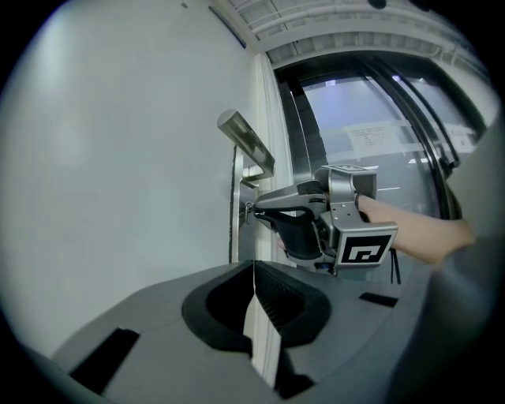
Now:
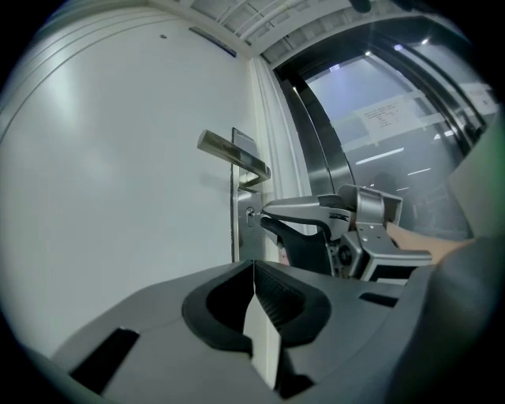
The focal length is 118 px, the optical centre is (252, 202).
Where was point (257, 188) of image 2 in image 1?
[256, 184]
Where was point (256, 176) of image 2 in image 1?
[259, 171]
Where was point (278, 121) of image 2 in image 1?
[276, 121]
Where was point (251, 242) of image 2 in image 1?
[248, 240]
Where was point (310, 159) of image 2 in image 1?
[297, 163]
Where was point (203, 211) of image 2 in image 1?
[204, 204]
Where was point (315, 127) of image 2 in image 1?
[304, 133]
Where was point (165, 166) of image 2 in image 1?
[164, 141]
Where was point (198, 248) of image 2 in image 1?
[196, 247]
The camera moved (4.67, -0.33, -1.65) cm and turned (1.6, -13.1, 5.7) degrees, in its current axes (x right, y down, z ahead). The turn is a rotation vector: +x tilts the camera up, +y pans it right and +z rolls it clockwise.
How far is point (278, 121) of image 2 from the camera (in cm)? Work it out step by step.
In image 1: (276, 121)
Lens distortion: too large to triangulate
Estimated depth ≈ 35.0 cm
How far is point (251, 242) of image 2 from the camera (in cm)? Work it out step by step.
In image 1: (248, 240)
Lens distortion: small
Without the rotation = (248, 240) rotated by (-1.6, 13.1, -5.7) degrees = (279, 243)
Disparity in x = 279 − 251 = 28 px
Pixels from centre = 279 − 252 = 27 px
Depth = (focal length × move right − pixels from centre × move ahead) / disparity = (118 × 4.67 − 27 × (-1.65)) / 28 = (551.06 − (-44.55)) / 28 = 595.61 / 28 = 21.3 cm
